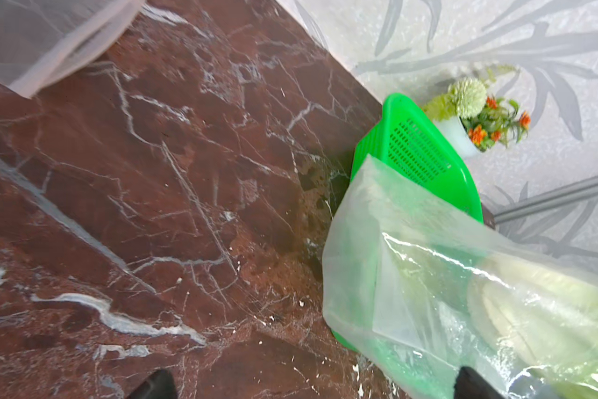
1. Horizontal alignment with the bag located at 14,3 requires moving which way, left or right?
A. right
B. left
B
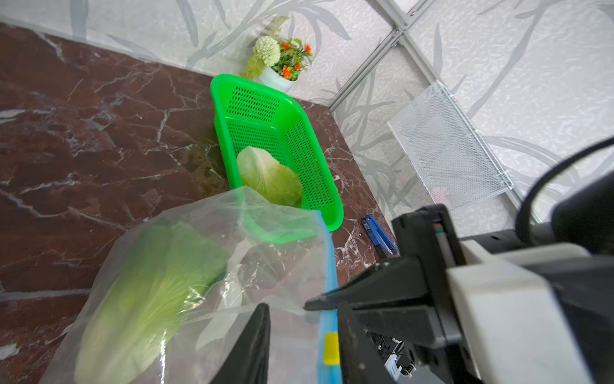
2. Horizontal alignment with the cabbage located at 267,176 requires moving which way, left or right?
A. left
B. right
A
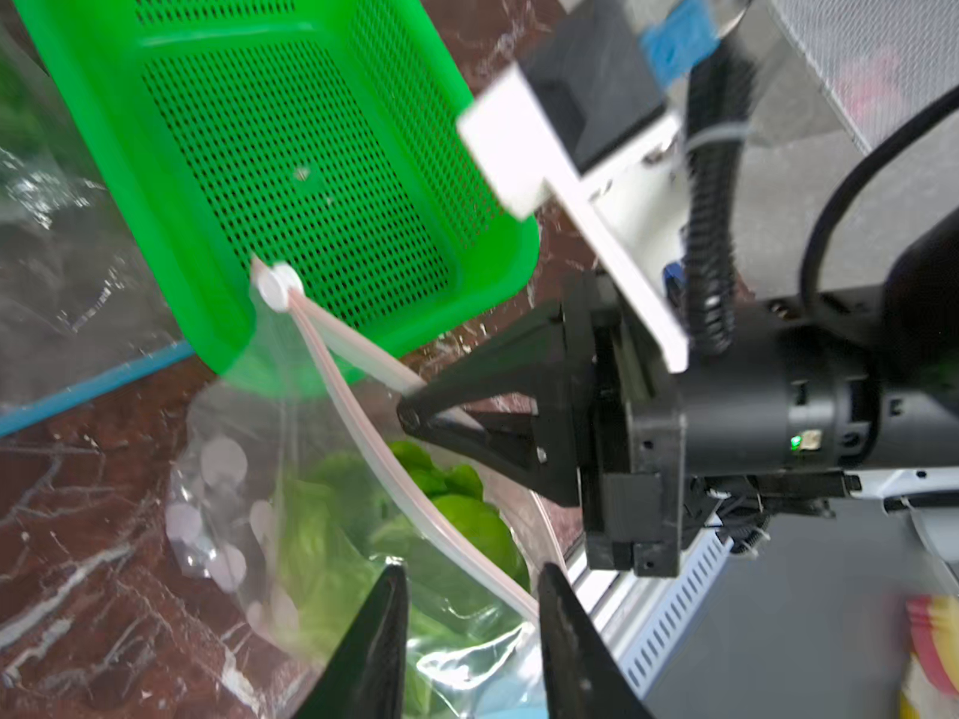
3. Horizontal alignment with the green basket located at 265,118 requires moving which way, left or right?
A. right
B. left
B
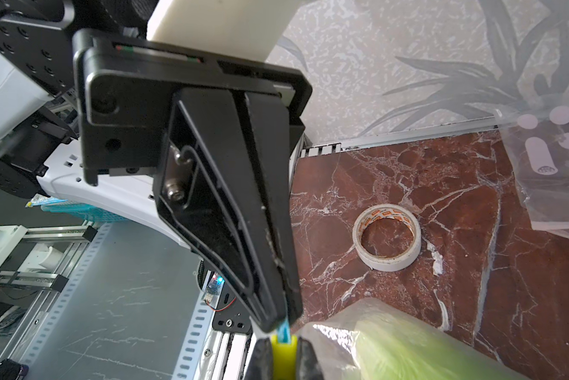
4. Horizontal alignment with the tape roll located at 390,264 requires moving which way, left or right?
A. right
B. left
A
